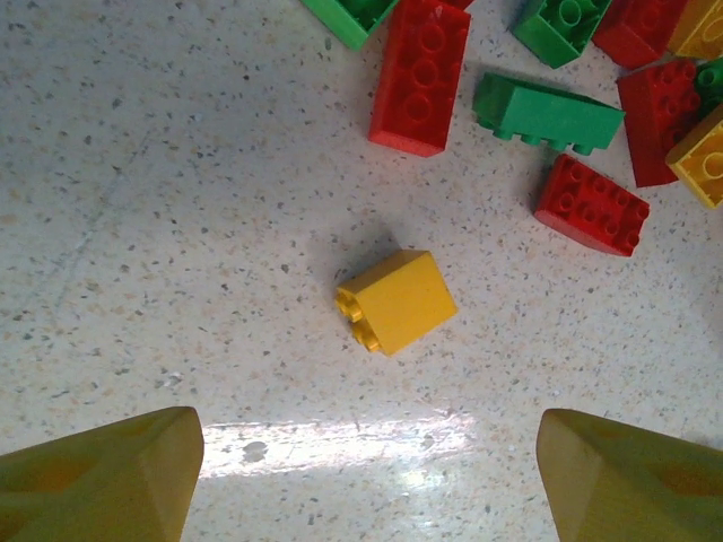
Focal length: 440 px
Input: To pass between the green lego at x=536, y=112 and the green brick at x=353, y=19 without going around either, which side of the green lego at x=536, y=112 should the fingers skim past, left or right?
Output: left
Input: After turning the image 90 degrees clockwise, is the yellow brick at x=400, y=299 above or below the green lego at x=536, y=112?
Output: above
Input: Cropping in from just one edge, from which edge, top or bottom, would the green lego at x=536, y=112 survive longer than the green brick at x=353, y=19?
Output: top
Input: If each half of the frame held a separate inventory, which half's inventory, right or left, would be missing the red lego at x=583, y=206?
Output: left
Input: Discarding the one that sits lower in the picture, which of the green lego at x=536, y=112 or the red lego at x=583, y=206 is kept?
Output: the green lego
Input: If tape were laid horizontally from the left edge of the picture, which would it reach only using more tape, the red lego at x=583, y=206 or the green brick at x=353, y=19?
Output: the red lego
